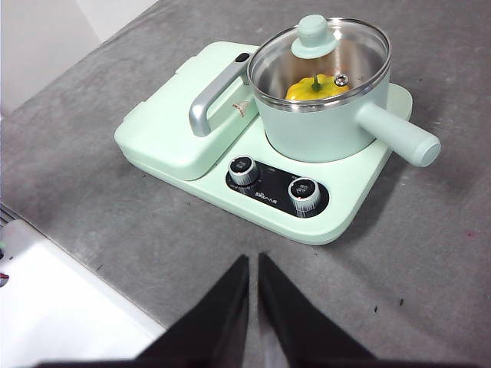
The actual distance between the small steamer @ <326, 122> and the pumpkin @ <316, 88> is close to 6 cm.
Lengthwise, the long side handle @ <398, 138> comes in at around 9 cm.
Between the pumpkin @ <316, 88> and the long side handle @ <398, 138>, the nearer to the camera turns out to be the long side handle.
The long side handle @ <398, 138> lies at a distance from the lid @ <321, 63> of about 12 cm.
The lid @ <321, 63> has a depth from the camera of 38 cm.
